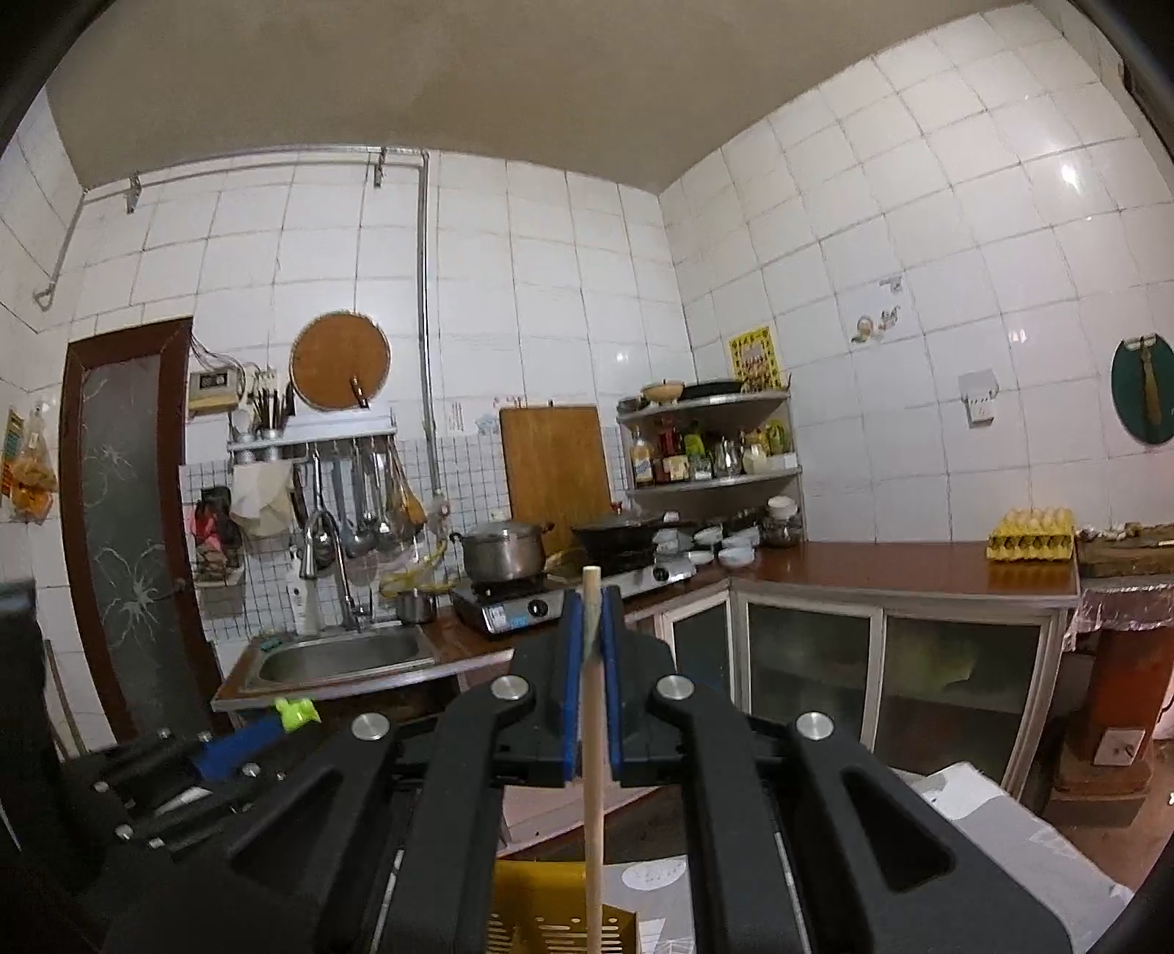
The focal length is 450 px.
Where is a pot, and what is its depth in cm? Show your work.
Location: (503, 551)
Opposite edges: (501, 521), (505, 582)
Span in pixels = √((505 - 501)² + (582 - 521)²) = 61 px
Actual span ≈ 17.4 cm
Distance = focal length · actual span / span in pixels = 450 · 17.4 / 61 = 128.4 cm
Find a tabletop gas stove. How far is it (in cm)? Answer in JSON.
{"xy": [499, 610], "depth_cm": 109.5}
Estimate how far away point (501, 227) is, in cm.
172.5
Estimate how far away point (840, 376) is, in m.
1.542
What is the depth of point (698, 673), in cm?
133.6
